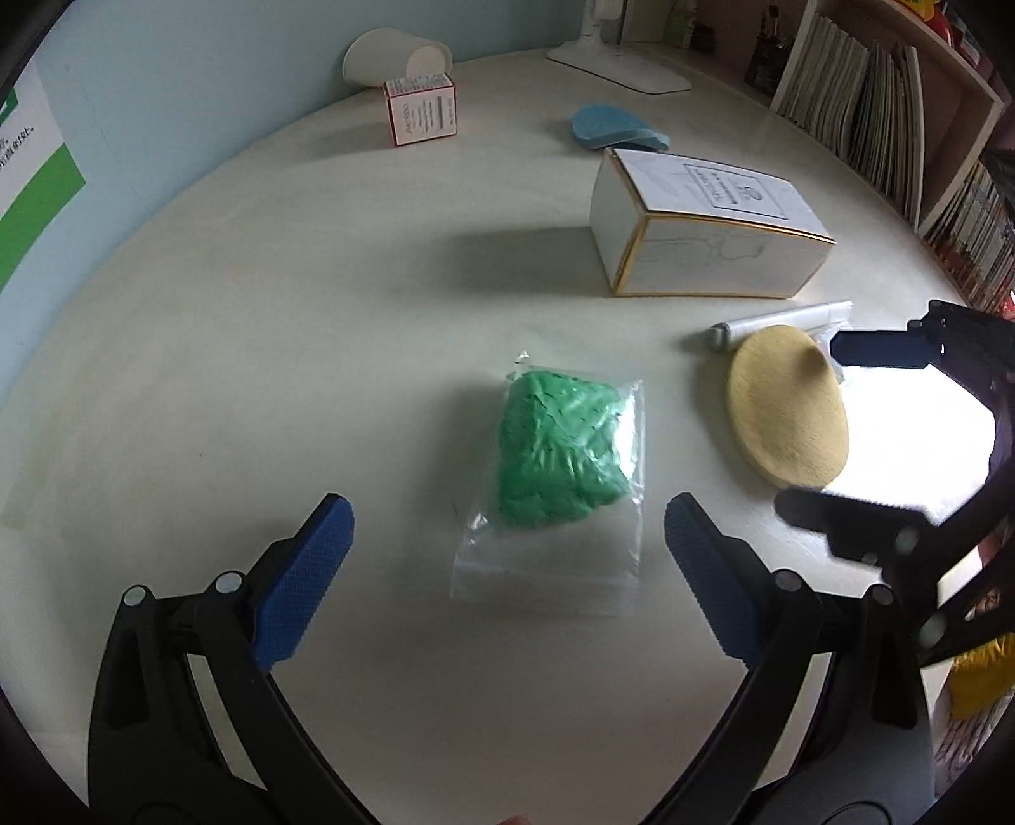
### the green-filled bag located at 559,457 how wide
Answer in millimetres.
About 39 millimetres, judging by the image.

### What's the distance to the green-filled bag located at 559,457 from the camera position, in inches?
4.7 inches from the camera.

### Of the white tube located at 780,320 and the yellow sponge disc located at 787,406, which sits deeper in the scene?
The more distant is the white tube.

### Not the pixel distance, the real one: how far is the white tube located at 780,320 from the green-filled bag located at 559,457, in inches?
It comes to 5.3 inches.

